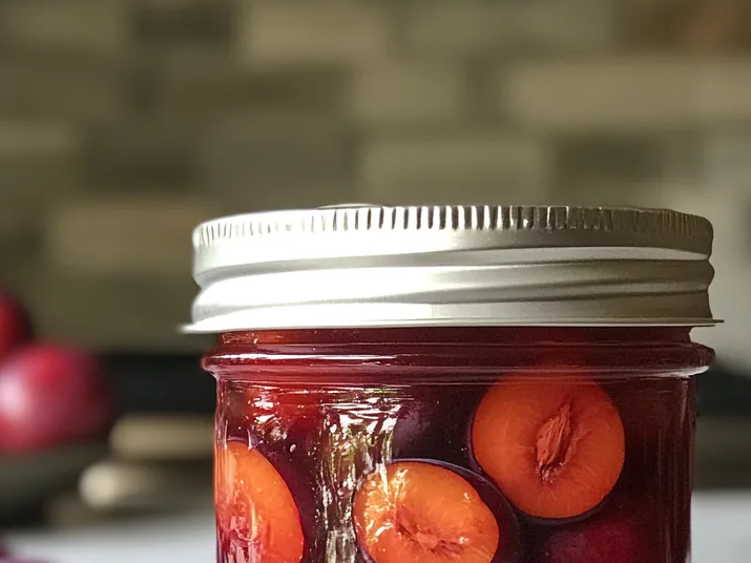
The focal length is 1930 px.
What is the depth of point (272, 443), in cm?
33.8
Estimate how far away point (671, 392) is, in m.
0.335
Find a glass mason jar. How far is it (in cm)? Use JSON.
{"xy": [454, 539], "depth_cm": 31.7}
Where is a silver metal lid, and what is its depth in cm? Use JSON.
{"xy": [452, 269], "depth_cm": 31.8}
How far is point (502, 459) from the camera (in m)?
0.318
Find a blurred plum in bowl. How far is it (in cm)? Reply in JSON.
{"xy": [44, 399], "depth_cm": 74.7}
